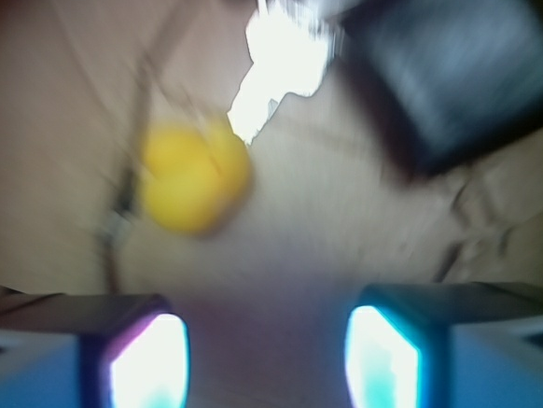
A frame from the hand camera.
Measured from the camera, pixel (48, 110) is 10.4cm away.
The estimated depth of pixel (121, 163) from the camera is 10.4cm.
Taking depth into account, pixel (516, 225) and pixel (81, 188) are 14.9cm apart.
